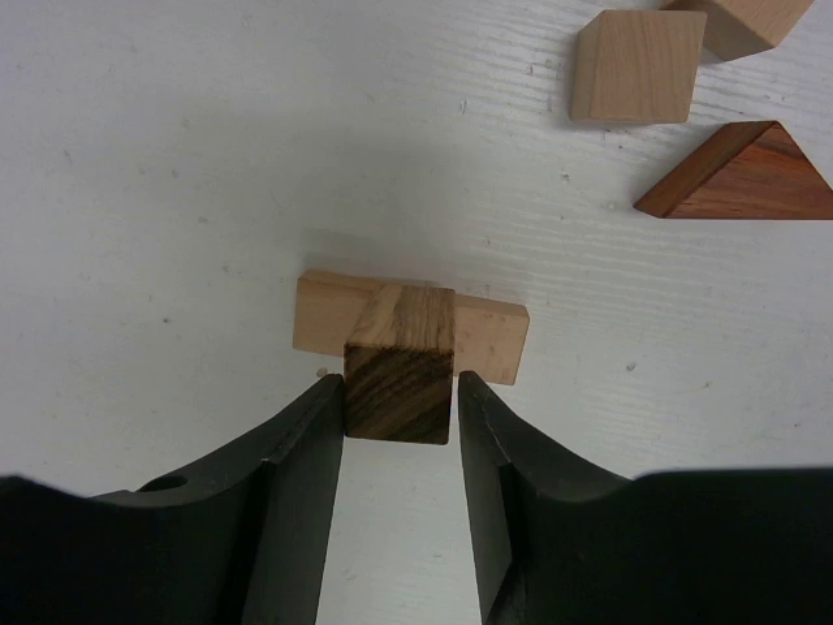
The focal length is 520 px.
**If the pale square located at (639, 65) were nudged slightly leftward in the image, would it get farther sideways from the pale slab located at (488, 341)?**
No

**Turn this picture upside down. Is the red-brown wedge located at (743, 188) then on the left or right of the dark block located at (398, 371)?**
Left

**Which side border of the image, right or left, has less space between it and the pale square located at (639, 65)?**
Right

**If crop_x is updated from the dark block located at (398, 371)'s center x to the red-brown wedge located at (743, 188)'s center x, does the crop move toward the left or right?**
Right

